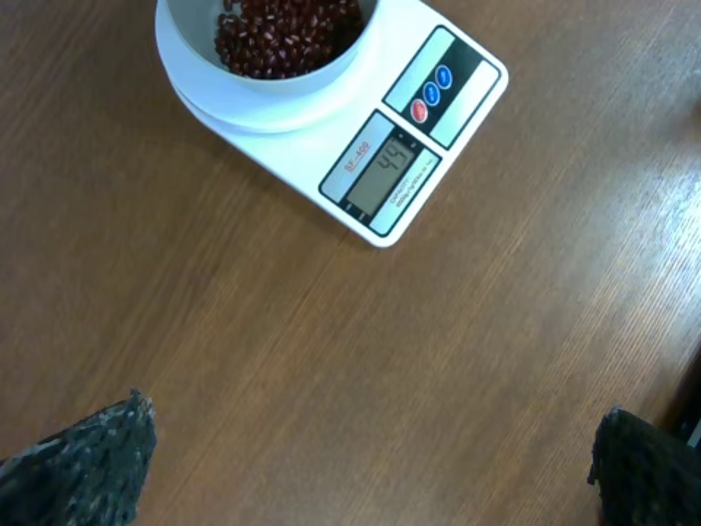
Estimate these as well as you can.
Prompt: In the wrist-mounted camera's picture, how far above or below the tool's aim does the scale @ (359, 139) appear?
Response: 8 mm up

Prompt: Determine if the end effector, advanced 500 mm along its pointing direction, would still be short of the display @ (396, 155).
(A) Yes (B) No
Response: (B)

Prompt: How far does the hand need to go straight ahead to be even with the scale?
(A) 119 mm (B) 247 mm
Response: (B)

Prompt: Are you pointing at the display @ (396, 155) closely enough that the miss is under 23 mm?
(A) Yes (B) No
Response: (A)

